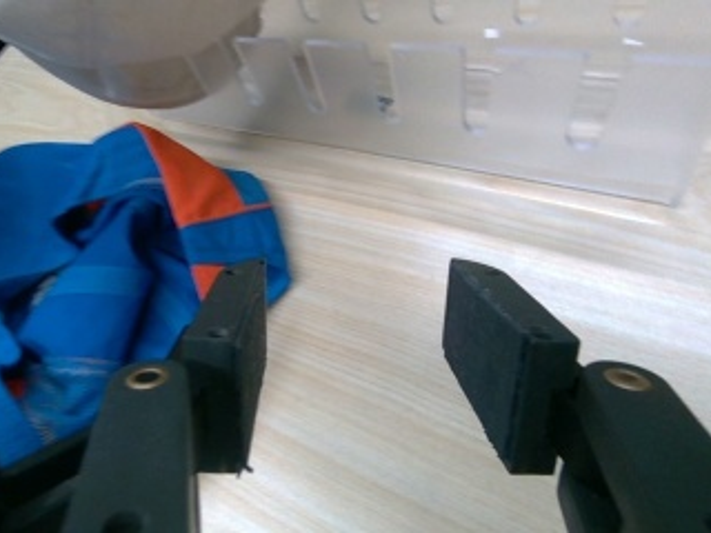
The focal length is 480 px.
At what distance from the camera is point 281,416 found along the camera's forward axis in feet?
0.640

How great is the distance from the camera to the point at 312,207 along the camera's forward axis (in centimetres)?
24.2

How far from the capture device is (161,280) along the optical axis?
23.3 centimetres

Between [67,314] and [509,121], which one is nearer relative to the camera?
[509,121]

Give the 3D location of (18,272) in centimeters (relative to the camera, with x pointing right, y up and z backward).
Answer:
(-20.9, -0.3, -28.1)

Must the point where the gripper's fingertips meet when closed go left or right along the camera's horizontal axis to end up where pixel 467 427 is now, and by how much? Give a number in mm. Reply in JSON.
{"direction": "right", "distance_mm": 40}

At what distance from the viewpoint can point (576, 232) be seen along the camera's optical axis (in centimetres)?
19.8

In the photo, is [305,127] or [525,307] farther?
[305,127]

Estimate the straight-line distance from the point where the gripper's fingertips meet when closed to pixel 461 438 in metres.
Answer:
0.090

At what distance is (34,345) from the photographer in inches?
8.45

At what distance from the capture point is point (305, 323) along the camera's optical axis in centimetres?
21.3

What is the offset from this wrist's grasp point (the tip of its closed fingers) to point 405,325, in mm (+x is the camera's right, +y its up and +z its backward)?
(21, -18, -87)

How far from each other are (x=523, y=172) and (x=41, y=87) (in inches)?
15.85

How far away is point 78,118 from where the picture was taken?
349 mm

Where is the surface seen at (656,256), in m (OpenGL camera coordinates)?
(0.109, 0.004, -0.186)

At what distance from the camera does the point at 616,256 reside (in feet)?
0.621

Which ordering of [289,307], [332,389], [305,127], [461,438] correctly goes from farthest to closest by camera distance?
[305,127]
[289,307]
[332,389]
[461,438]

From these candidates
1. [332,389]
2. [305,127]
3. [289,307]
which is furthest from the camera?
[305,127]

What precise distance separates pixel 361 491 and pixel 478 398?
10.3 cm

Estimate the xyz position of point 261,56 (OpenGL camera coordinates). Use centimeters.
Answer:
(-4.2, 9.3, -21.1)

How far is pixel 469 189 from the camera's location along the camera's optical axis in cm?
22.1

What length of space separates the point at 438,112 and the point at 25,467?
0.183 m

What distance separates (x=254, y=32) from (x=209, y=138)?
8.7 cm

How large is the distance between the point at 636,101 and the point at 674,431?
13.2 cm

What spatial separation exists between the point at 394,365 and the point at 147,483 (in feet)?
0.490

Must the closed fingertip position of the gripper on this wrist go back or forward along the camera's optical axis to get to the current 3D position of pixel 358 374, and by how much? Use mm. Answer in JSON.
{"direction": "forward", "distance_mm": 82}

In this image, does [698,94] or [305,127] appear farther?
[305,127]
